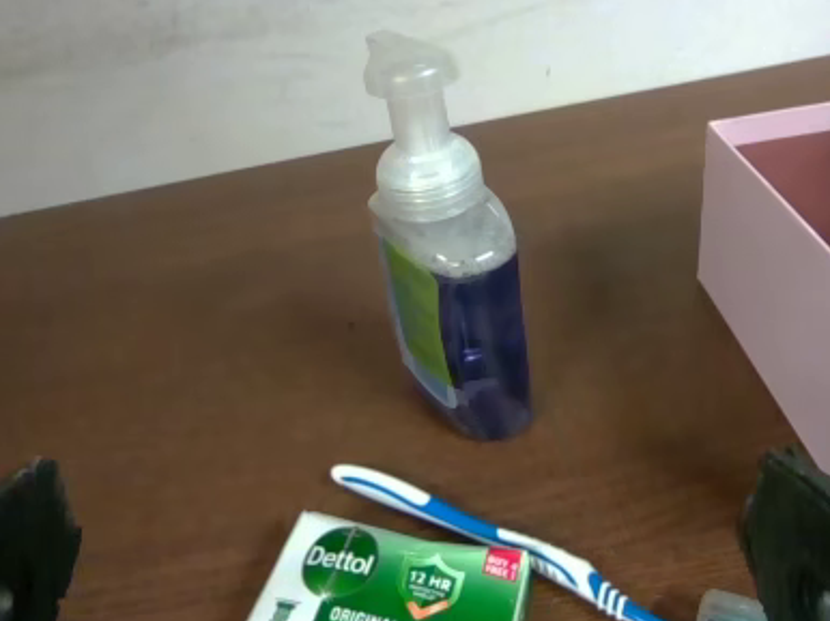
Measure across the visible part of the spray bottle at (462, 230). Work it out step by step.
Physical size ~ 5.1 cm
Edges: (380, 247), (509, 221)
Size in pixels = sqrt((509 - 380)**2 + (247 - 221)**2) = 132 px
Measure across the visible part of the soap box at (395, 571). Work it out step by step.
Physical size ~ 8.9 cm
Edges: (272, 571), (530, 571)
Size in pixels = 530 - 272 = 258 px
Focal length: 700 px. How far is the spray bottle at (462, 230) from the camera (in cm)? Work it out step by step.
Distance from the camera = focal length * physical size / size in pixels = 700 * 5.1 / 132 = 27.0 cm
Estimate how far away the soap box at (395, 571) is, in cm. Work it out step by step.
Distance from the camera = focal length * physical size / size in pixels = 700 * 8.9 / 258 = 24.1 cm
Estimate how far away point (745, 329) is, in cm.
33.4
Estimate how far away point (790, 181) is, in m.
0.354
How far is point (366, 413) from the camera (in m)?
0.347
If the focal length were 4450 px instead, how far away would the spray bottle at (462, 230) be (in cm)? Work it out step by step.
Distance from the camera = focal length * physical size / size in pixels = 4450 * 5.1 / 132 = 171.9 cm
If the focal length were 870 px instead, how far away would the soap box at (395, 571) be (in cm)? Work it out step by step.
Distance from the camera = focal length * physical size / size in pixels = 870 * 8.9 / 258 = 30.0 cm
